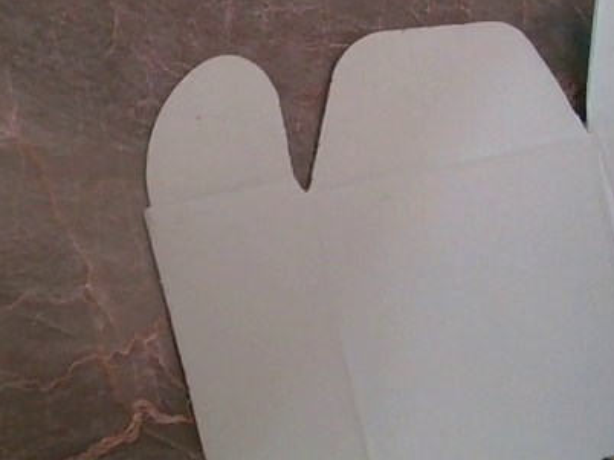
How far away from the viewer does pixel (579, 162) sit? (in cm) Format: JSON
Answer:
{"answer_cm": 19.6}
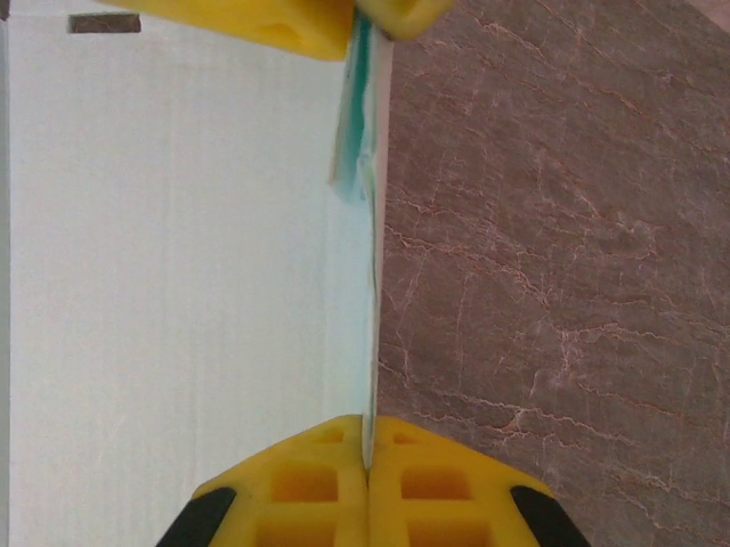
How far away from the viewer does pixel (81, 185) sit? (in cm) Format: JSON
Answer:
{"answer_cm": 13.5}
